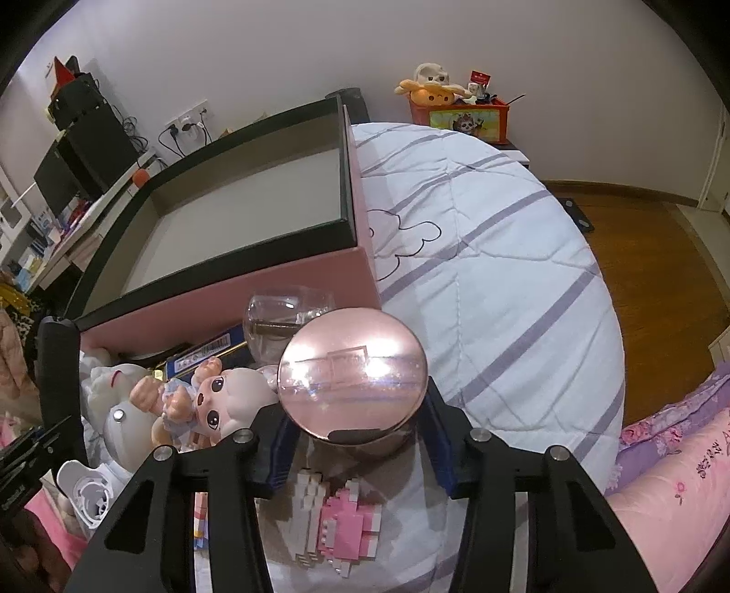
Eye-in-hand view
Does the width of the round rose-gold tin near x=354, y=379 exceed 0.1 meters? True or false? false
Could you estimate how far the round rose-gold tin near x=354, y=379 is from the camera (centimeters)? ~8.4 centimeters
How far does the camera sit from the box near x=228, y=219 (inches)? ~9.2 inches
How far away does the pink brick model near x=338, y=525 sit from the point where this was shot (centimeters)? ~7.8 centimeters
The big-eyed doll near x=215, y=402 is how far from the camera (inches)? ~4.0 inches
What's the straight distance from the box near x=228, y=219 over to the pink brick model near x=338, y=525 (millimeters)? ~252 millimeters
